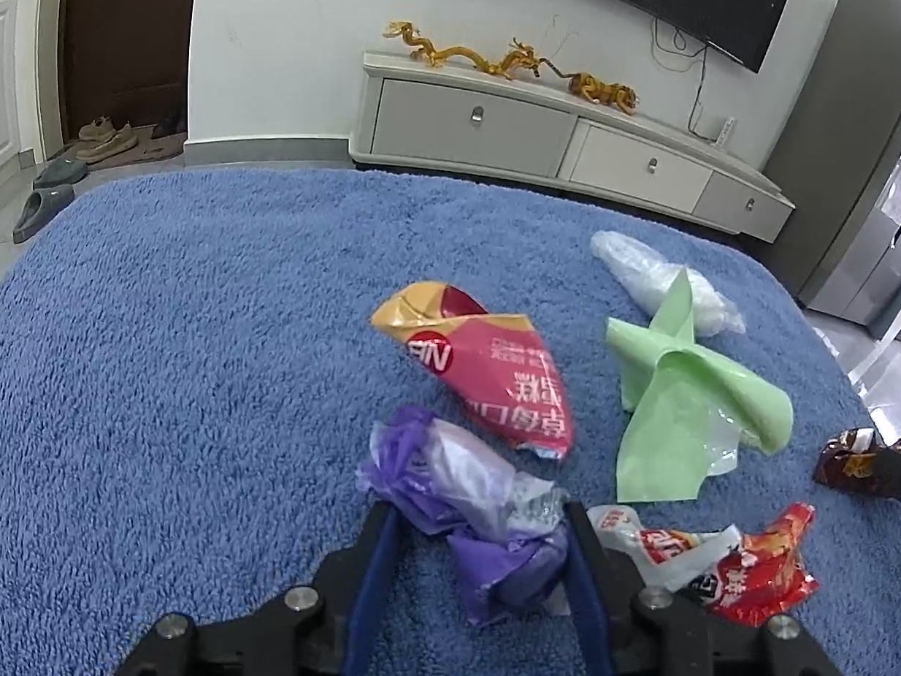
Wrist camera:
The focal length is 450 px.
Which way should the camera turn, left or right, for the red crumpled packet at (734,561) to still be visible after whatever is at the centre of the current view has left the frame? right
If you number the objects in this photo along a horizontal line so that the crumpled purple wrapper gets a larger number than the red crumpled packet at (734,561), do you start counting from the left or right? right
